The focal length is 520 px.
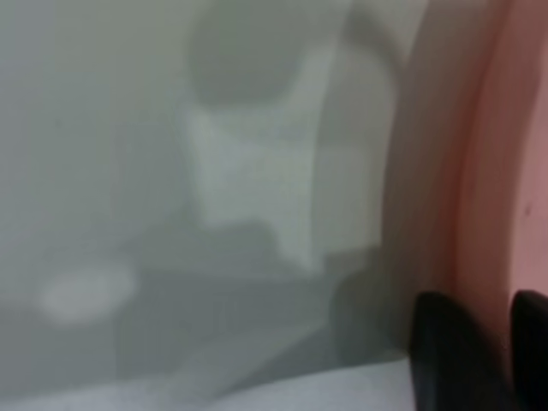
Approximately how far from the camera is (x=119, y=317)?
0.326 feet

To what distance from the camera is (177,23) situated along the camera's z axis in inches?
3.59

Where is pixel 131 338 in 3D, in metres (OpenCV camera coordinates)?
(-0.029, 0.024, 0.101)

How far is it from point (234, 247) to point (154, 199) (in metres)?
0.019

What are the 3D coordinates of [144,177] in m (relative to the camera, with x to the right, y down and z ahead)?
(-0.024, -0.006, 0.093)

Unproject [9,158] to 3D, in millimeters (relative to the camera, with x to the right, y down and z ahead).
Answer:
(-42, -8, 83)

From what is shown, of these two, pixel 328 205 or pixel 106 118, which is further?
pixel 328 205

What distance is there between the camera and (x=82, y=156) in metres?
0.088

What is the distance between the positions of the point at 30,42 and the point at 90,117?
0.046 feet

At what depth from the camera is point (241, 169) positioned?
0.101 m

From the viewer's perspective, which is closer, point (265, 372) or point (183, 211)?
point (183, 211)

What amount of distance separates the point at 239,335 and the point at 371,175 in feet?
0.151

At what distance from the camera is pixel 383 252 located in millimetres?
125

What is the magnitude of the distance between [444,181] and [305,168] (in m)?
0.037

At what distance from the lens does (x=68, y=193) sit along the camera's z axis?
0.289 feet

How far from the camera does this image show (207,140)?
97 mm

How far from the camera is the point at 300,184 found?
0.111 meters

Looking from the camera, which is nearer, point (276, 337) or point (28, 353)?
point (28, 353)

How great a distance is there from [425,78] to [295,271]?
0.052 meters

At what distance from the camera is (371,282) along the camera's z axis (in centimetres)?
12.3

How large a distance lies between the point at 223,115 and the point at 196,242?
0.025m
